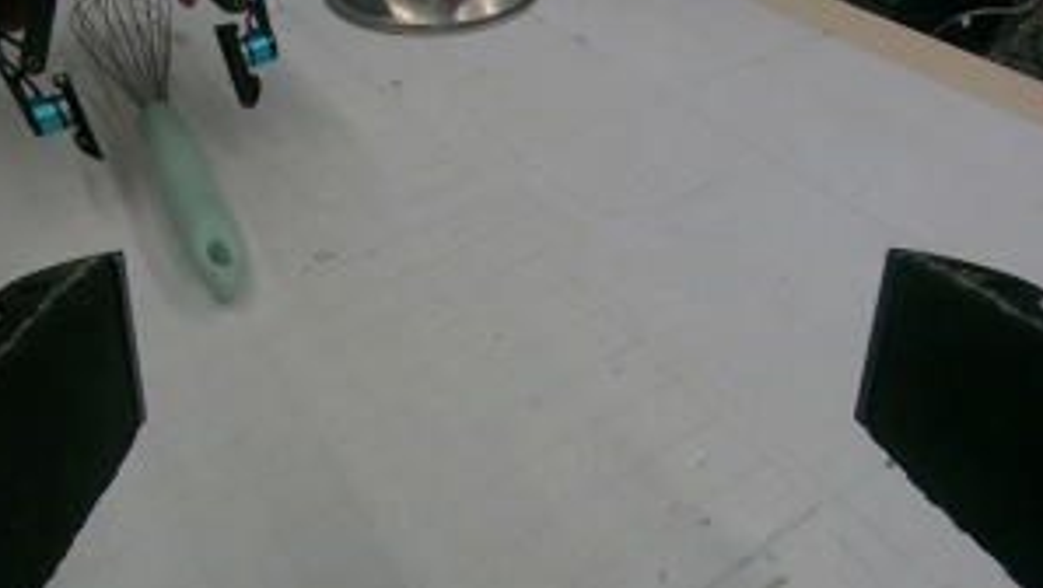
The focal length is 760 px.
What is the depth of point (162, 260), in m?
0.322
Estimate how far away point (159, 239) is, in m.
0.333
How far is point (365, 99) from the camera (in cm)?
41.5
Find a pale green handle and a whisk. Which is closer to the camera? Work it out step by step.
Pale green handle: pixel (208, 236), depth ≈ 30.3 cm
Whisk: pixel (120, 1), depth ≈ 52.2 cm
Depths: 30.3 < 52.2
Closer: pale green handle
